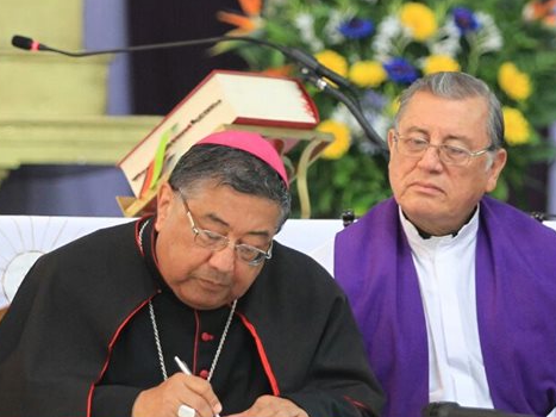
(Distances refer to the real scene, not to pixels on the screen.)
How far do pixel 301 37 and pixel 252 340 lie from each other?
3484 millimetres

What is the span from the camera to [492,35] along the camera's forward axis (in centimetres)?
1061

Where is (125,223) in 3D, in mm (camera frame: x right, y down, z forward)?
(-271, 26, 7525)

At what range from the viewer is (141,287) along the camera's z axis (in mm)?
6994

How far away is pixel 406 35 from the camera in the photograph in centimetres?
1037

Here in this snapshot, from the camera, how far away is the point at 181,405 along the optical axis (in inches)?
246

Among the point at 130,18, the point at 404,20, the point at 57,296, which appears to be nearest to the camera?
the point at 57,296

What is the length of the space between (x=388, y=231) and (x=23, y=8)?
6.52m

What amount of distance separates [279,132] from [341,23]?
2246 mm

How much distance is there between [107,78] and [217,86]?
6561 mm

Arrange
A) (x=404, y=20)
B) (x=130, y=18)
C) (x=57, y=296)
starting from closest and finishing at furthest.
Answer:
(x=57, y=296) < (x=404, y=20) < (x=130, y=18)

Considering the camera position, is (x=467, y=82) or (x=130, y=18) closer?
(x=467, y=82)

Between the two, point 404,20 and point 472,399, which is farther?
point 404,20

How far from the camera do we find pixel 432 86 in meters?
7.69

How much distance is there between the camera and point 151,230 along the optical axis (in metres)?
7.12

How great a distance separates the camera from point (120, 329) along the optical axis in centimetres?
691

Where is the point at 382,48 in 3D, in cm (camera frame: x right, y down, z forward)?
(26, -39, 1034)

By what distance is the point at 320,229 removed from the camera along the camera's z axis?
8533 mm

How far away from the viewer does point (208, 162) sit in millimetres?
6769

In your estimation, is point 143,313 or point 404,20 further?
point 404,20

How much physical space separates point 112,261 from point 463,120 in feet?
2.75

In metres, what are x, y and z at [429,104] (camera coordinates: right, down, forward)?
(0.27, -0.19, 7.61)

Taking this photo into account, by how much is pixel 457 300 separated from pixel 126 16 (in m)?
7.92
